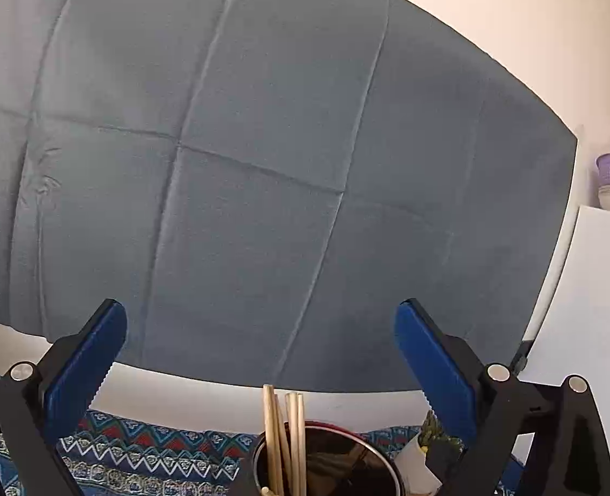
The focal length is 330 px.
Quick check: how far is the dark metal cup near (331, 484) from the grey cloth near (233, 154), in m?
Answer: 0.346m.
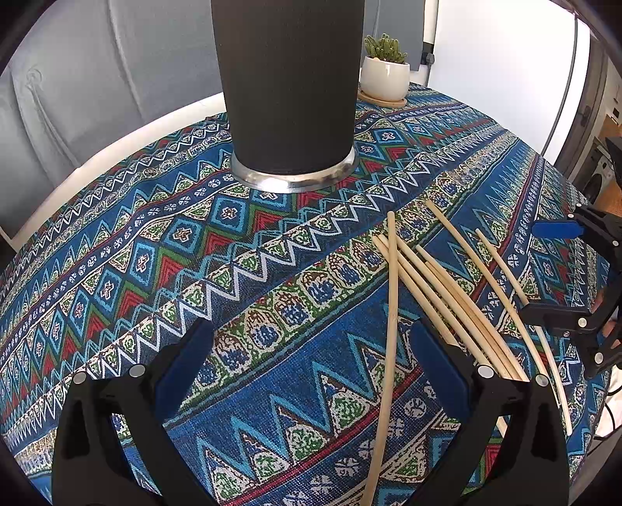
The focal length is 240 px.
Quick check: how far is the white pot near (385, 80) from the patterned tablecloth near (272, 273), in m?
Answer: 0.328m.
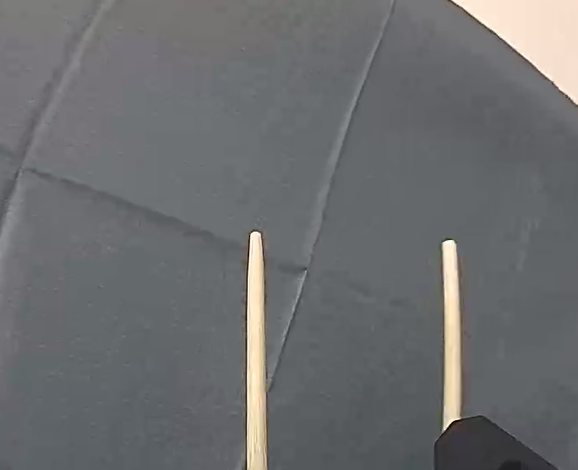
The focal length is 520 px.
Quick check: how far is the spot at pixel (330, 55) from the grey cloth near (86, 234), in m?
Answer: 0.229m.
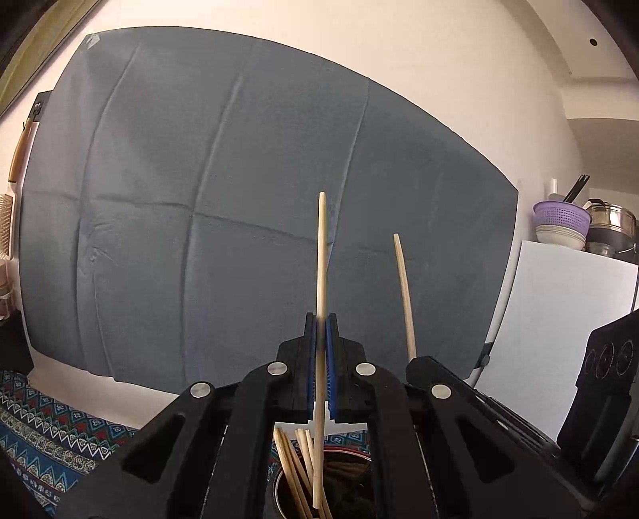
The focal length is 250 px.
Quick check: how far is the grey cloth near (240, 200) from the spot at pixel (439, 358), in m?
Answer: 0.569m.
